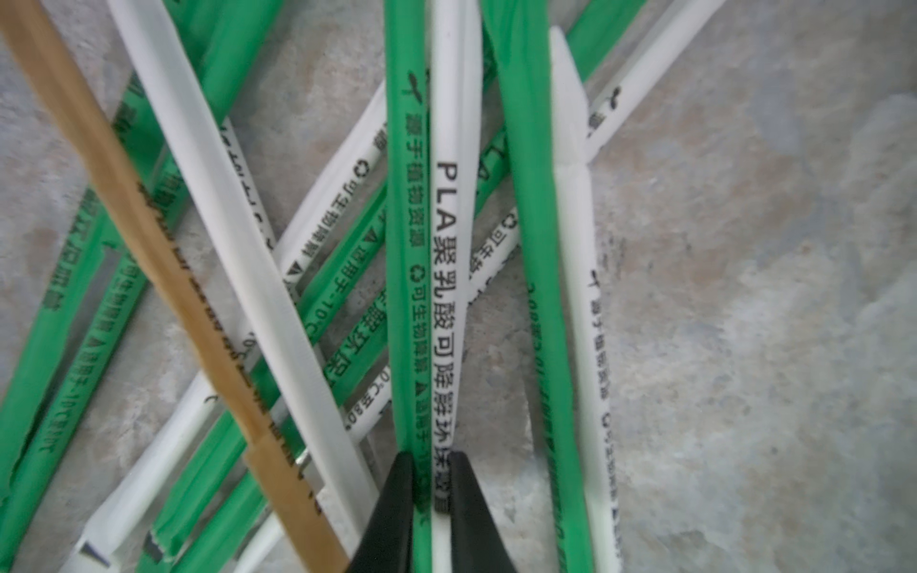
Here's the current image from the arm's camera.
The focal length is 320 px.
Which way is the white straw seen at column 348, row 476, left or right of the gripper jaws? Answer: Left
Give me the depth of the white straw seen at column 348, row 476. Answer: 0.091 m
